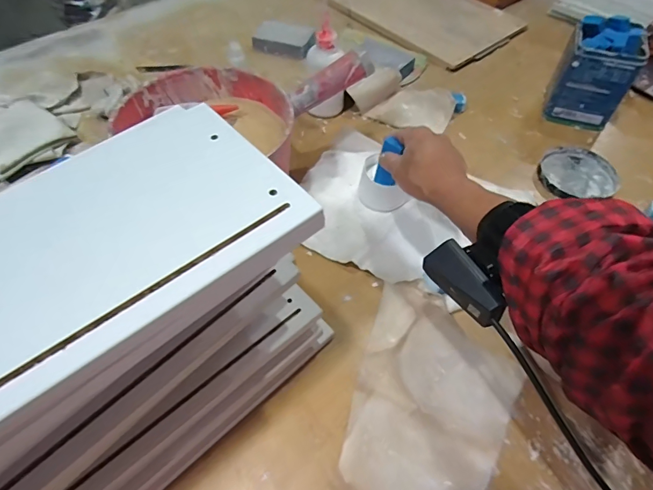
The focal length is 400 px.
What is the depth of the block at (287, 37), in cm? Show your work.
Edges: (254, 34), (313, 45)
Real span ~ 11.0 cm
Apparent span = sqrt((313 - 254)**2 + (45 - 34)**2) = 60 px
Depth = focal length * real span / apparent span = 400 * 11.0 / 60 = 73.3 cm
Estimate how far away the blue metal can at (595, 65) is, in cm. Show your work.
Edges: (623, 16), (573, 125)
Real span ~ 17.4 cm
Apparent span = sqrt((623 - 573)**2 + (125 - 16)**2) = 120 px
Depth = focal length * real span / apparent span = 400 * 17.4 / 120 = 58.0 cm
